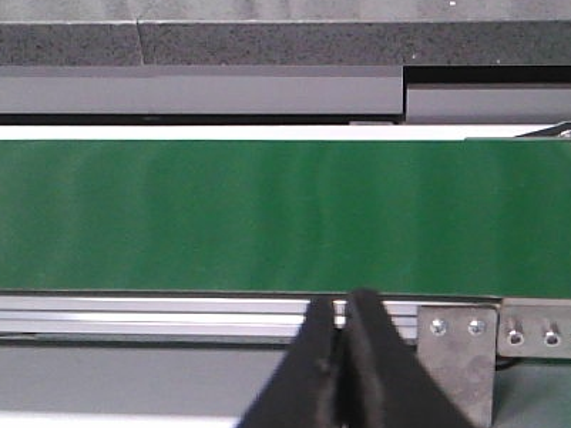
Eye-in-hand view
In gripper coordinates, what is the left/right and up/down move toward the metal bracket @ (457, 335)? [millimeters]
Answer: right by 47 mm, down by 105 mm
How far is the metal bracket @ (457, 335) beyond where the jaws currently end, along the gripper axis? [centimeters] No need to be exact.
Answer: approx. 16 cm
